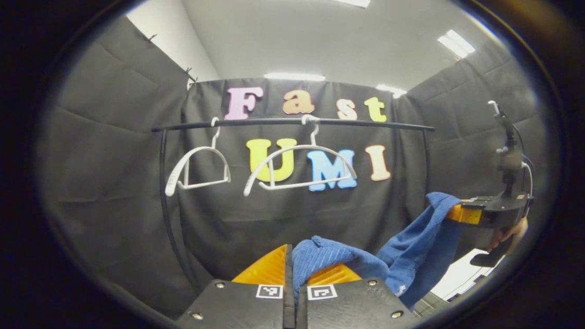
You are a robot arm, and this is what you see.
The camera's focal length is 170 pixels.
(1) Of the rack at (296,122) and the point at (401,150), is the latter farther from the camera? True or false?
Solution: True
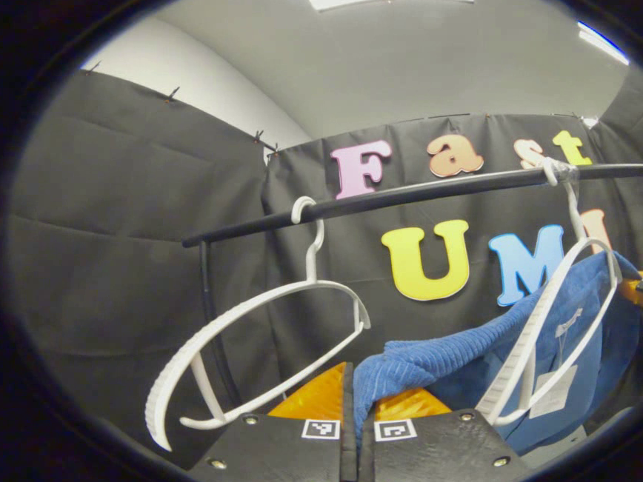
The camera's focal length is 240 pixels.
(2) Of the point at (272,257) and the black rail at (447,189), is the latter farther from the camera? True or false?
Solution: False
